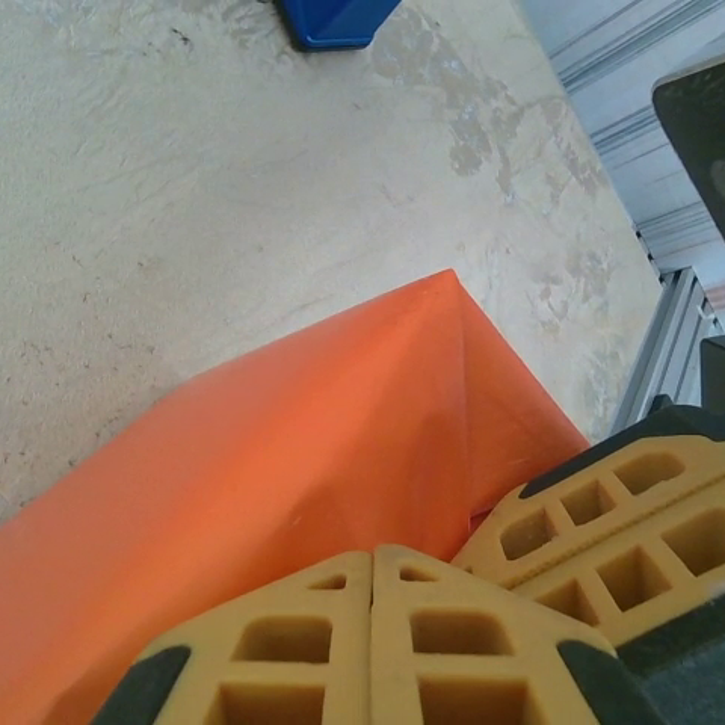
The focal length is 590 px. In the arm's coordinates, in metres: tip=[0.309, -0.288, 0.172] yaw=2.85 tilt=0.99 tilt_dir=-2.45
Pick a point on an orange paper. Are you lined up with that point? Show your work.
Orange paper: pixel (382, 423)
Going straight down, the gripper lands at: (83, 558)
Gap right in the picture ≈ 0.007 m
Gap up in the picture ≈ 0.026 m
Picture right, in the arm's axes = (cos(yaw), sin(yaw)) = (cos(2.85), sin(2.85)) = (-0.958, 0.287)
Picture up, in the arm's axes = (-sin(yaw), cos(yaw)) = (-0.287, -0.958)
Move = gap right × picture right + gap up × picture up = 0.007 × (-0.958, 0.287) + 0.026 × (-0.287, -0.958) = (-0.014, -0.023) m
Target = tip + move = (0.309, -0.288) + (-0.014, -0.023) = (0.295, -0.311) m
Distance to move = √((-0.014)² + (-0.023)²) = 0.027 m
Lined up (within 0.02 m)? 0.027 ≥ 0.02, so no
